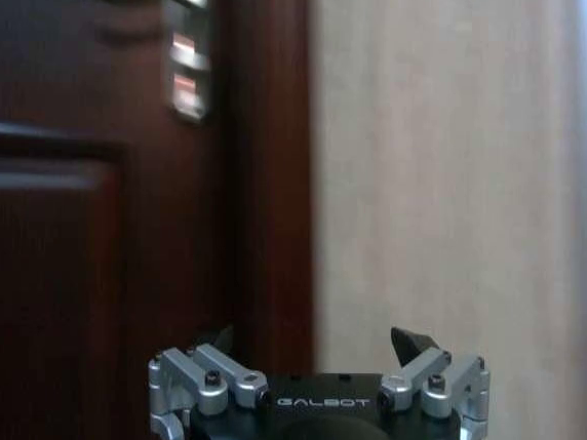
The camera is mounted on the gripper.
The spot at (4, 39) has a depth from the camera of 14.3 inches.
The range from the camera to the spot at (359, 109) is 15.9 inches.
Looking at the spot at (286, 140) and the spot at (420, 94), what sits nearer the lens is the spot at (286, 140).
Looking through the camera, the spot at (577, 52) is about 21.8 inches away.
Measured point to point, the spot at (577, 52) and the spot at (359, 109) are 17.2 inches apart.
